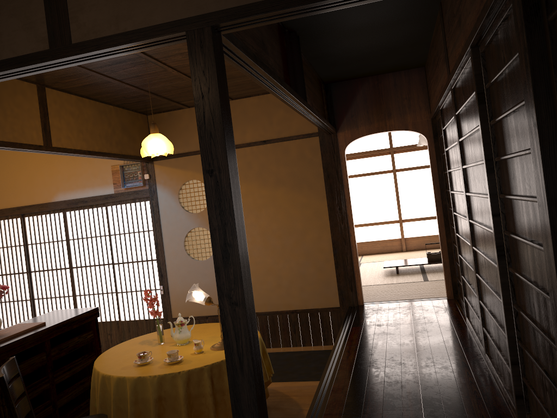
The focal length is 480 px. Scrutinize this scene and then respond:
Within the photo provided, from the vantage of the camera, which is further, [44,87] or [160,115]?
[160,115]

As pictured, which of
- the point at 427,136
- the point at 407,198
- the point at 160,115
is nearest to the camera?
the point at 427,136

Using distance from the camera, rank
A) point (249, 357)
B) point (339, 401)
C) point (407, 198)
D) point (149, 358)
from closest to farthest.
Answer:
1. point (249, 357)
2. point (339, 401)
3. point (149, 358)
4. point (407, 198)

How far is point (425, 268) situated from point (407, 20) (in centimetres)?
458

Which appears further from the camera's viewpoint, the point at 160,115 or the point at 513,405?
the point at 160,115

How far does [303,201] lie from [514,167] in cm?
357

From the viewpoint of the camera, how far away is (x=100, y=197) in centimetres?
632

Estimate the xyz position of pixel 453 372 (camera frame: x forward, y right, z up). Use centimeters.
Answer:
(331, 121, -122)

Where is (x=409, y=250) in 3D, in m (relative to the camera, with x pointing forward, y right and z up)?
(9.50, 2.58, -1.08)

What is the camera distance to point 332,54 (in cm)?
442

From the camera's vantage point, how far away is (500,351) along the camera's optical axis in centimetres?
291

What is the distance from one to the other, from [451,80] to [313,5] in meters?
1.97

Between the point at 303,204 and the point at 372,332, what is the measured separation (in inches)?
69.9

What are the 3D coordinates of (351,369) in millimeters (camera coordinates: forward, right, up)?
(3606, 547, -1302)

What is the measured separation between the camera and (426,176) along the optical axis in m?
13.5

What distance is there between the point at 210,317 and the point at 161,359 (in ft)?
7.96

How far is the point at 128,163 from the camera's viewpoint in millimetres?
6226

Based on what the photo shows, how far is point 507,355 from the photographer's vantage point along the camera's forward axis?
2.70 meters

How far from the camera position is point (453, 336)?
161 inches

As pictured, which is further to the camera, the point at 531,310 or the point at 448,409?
the point at 448,409

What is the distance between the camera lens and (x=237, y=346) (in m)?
1.80

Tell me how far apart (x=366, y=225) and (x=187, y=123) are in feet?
16.1

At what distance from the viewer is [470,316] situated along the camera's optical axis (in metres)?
4.24
